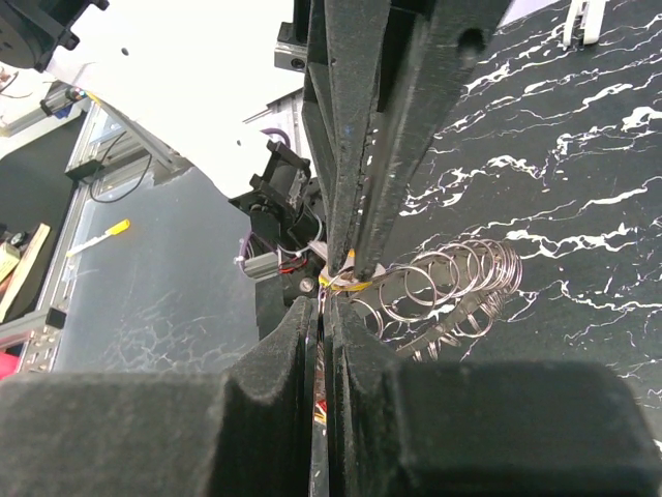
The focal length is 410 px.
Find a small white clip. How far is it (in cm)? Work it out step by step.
Location: (594, 25)
Edges: (566, 20), (601, 26)
Size in the image = sqrt((601 - 566)^2 + (26 - 20)^2) = 36 px
Real size: about 4.2 cm
Depth = focal length * real size / size in the image = 410 * 4.2 / 36 = 47.8 cm
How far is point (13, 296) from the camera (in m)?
0.75
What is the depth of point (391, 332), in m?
0.44
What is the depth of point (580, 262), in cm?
39.6
